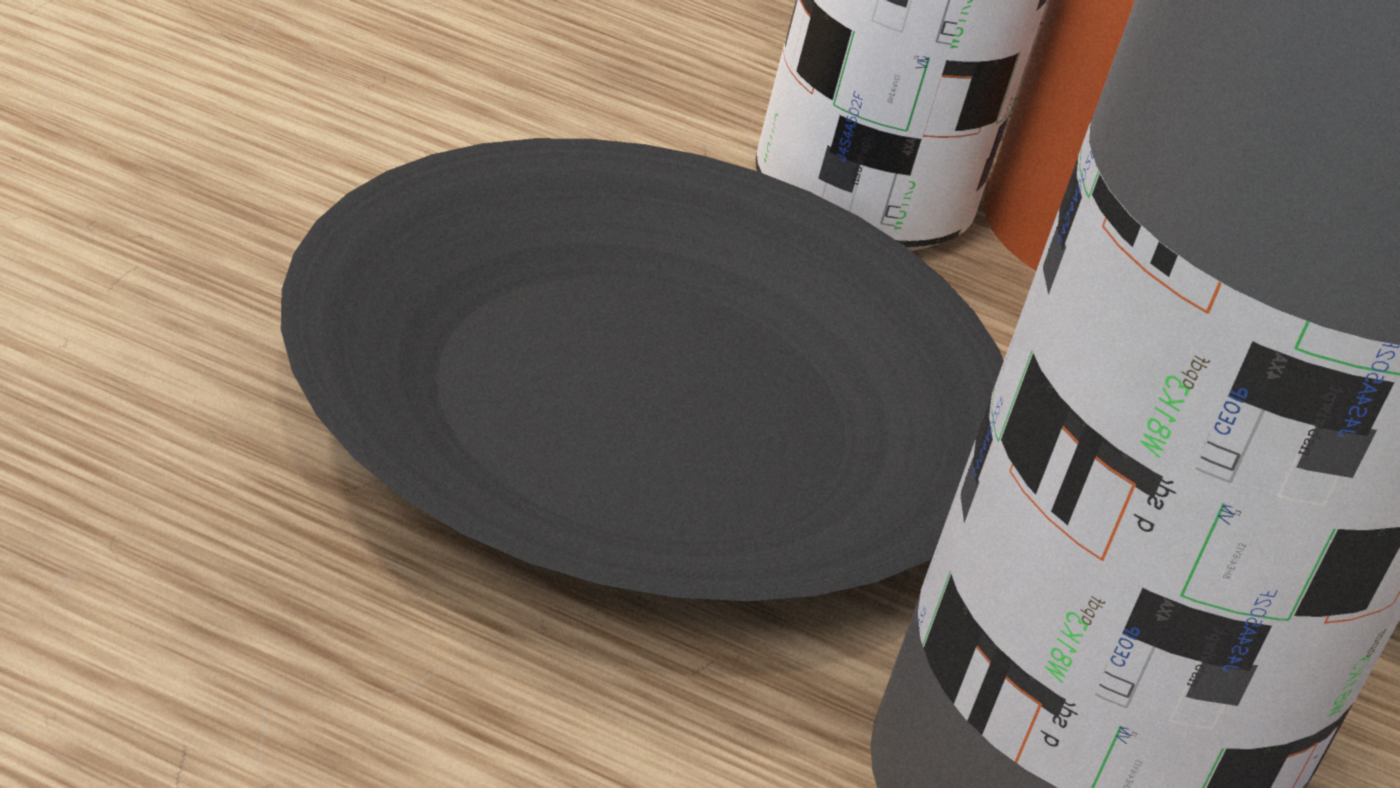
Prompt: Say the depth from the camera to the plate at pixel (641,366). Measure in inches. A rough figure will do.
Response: 22 in

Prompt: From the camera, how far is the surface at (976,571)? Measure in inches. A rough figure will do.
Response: 16 in

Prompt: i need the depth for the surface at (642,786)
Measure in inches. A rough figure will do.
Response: 18 in

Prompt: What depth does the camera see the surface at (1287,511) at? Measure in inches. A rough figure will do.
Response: 14 in

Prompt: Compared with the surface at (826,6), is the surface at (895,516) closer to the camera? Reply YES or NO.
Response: YES

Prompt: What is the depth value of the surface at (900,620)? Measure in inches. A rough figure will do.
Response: 20 in

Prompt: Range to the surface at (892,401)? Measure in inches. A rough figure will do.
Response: 22 in

